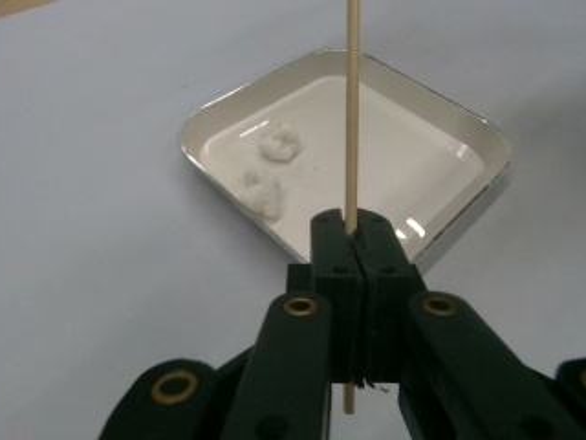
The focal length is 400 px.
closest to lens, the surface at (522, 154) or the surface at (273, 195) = The surface at (273, 195)
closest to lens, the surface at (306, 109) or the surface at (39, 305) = The surface at (39, 305)
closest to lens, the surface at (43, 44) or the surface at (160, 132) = The surface at (160, 132)
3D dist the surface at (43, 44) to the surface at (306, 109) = 213 millimetres
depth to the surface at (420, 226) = 209 millimetres
